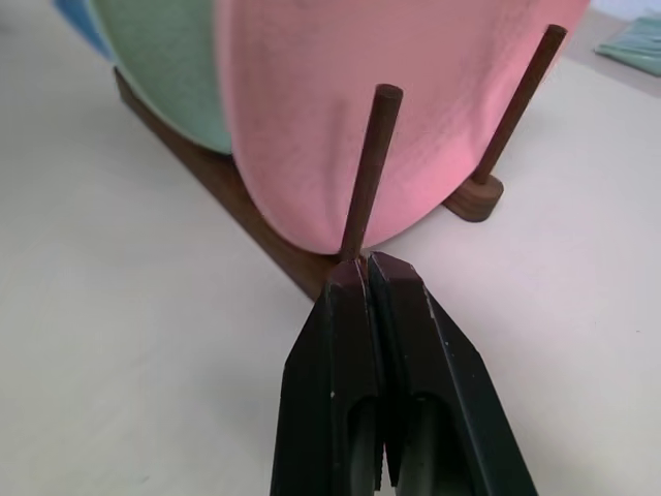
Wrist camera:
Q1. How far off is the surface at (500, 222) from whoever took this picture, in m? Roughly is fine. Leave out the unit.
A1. 0.22

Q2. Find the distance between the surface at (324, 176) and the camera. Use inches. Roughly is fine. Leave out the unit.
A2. 6

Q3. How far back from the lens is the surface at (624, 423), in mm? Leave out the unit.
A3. 155

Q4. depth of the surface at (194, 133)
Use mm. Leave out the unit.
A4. 175

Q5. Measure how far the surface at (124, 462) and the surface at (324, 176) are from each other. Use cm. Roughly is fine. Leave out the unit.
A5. 12

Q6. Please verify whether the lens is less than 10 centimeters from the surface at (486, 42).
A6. no

